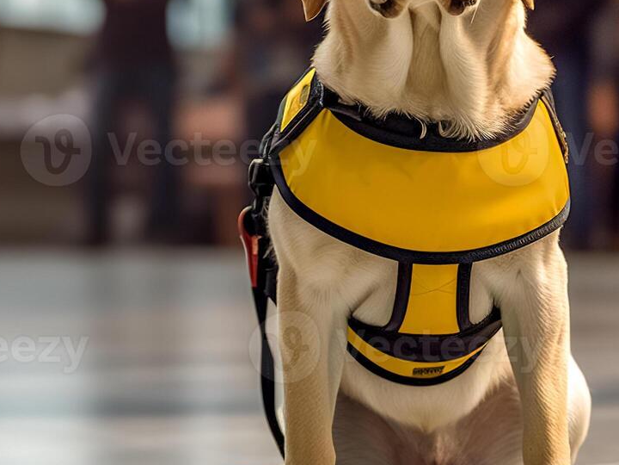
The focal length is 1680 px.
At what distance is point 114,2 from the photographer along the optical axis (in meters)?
16.0

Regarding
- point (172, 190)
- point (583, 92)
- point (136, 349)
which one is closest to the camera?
point (136, 349)

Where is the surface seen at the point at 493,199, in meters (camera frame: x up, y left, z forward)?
(0.05, -0.28, 2.57)

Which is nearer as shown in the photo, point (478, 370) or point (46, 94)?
point (478, 370)

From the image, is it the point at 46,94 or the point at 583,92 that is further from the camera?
the point at 46,94

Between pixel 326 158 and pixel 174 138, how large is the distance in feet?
48.2

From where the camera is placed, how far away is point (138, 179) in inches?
705

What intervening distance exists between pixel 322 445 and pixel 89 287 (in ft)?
26.6

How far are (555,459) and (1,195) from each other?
17.2 metres

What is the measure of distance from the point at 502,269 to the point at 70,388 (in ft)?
9.08

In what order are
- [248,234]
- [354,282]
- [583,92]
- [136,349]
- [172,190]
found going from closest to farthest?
[354,282]
[248,234]
[136,349]
[583,92]
[172,190]

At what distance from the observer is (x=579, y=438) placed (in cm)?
285

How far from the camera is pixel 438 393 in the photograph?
276 centimetres

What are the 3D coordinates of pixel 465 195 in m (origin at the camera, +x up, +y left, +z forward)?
(0.06, -0.24, 2.57)

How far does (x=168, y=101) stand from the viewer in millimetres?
16616

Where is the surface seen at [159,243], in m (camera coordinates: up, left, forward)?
(-0.10, 1.48, 16.95)

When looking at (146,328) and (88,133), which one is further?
(88,133)

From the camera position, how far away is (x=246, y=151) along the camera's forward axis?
1650 cm

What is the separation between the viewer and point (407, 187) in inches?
101

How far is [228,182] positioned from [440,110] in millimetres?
14580

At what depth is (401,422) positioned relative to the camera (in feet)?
9.13

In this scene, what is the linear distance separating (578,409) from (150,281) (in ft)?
27.7

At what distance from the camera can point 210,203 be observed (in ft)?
56.9
